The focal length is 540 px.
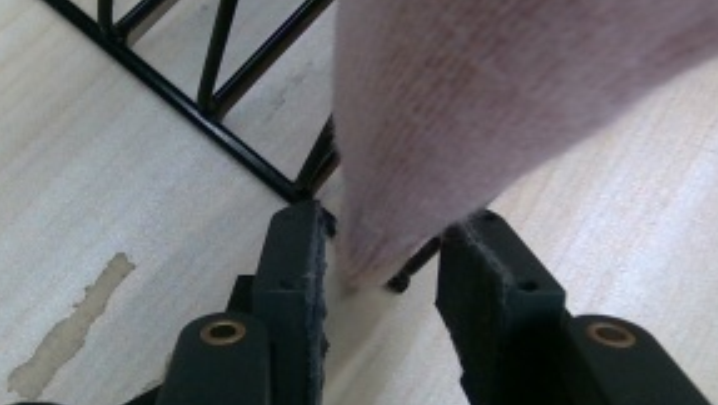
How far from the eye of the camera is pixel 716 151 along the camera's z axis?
0.509ft

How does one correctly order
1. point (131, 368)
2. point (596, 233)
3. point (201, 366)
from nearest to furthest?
1. point (201, 366)
2. point (131, 368)
3. point (596, 233)

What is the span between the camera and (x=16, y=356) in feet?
0.400

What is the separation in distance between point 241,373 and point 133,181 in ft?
0.287

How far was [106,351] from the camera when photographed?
124mm

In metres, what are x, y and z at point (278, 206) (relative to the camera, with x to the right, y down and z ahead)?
(-0.020, 0.001, 0.137)

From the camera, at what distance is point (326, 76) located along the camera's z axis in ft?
0.482

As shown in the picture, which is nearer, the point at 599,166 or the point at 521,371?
the point at 521,371

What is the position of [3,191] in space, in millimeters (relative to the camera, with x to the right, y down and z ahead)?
(-88, -3, 130)

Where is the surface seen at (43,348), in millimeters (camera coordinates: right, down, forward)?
(-74, 34, 123)

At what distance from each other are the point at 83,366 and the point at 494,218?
0.099 meters

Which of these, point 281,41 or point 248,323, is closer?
point 248,323

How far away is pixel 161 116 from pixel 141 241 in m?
0.033

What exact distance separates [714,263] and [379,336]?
0.093m

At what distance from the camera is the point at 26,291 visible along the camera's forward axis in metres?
0.125

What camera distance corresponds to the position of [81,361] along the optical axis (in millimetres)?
123

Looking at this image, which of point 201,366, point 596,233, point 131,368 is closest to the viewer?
point 201,366

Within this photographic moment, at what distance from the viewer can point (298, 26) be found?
5.75 inches

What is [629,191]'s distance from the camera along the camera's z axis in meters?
0.150

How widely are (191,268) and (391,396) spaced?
0.058 metres

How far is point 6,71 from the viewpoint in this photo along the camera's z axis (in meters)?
0.136
